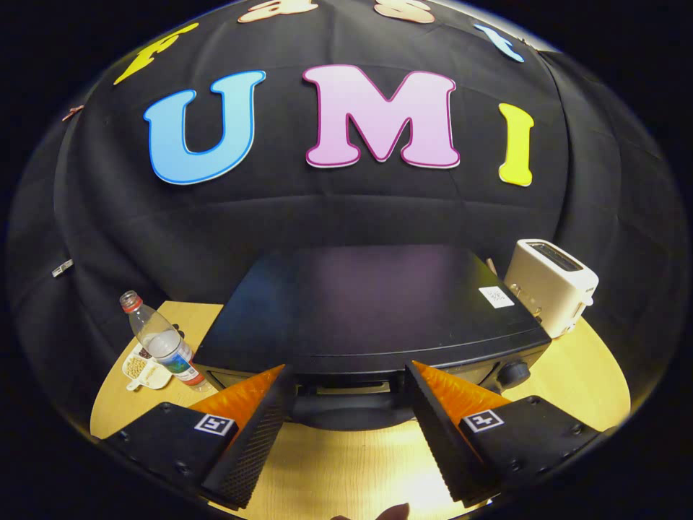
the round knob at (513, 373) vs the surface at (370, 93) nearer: The round knob at (513, 373).
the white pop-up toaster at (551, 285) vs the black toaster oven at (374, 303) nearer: The black toaster oven.
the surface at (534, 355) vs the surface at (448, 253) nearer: The surface at (534, 355).
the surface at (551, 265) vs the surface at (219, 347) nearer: The surface at (219, 347).
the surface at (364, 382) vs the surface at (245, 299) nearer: The surface at (364, 382).
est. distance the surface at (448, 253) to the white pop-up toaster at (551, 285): 9.7 inches.
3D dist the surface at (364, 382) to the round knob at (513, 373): 5.7 inches.
